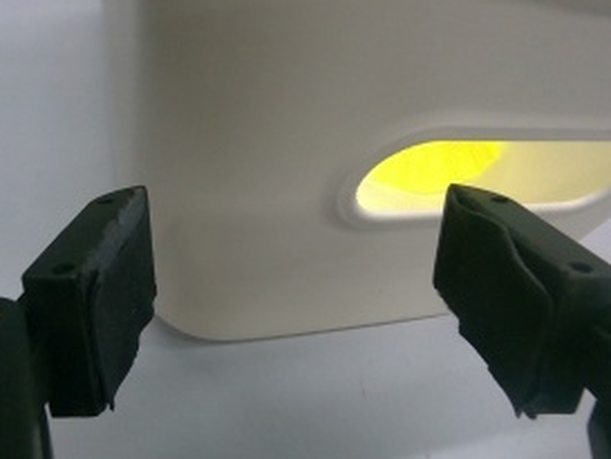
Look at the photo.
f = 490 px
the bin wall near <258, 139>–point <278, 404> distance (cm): 11
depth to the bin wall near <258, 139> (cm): 9
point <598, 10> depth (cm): 8
